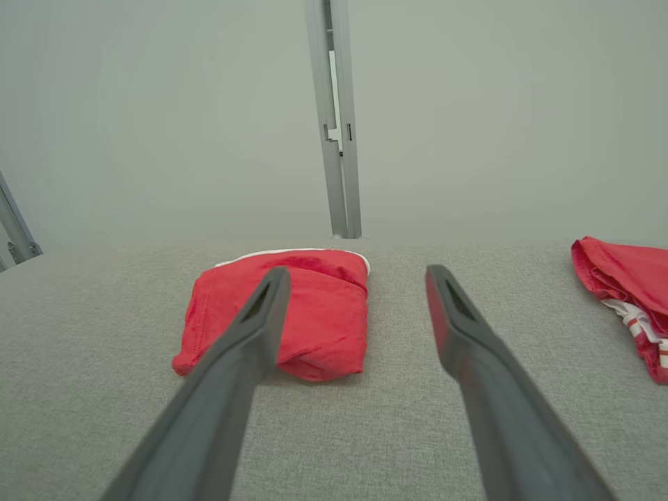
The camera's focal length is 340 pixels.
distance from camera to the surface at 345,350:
10.3 in.
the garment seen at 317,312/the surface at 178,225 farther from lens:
The surface at 178,225.
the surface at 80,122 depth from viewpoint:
34.8 in.
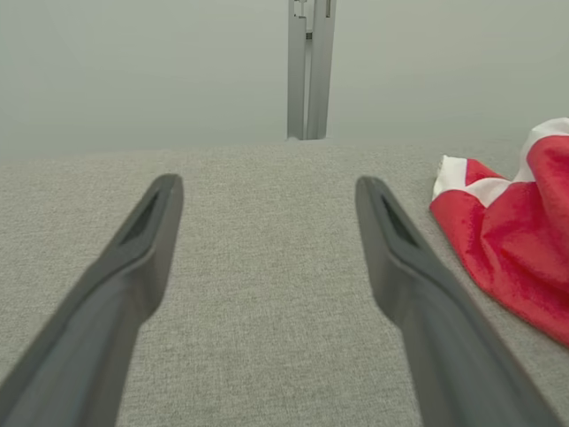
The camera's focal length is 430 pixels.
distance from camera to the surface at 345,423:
9.0 in.
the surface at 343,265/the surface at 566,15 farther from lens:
The surface at 566,15.
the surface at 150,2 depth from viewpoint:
26.3 in.
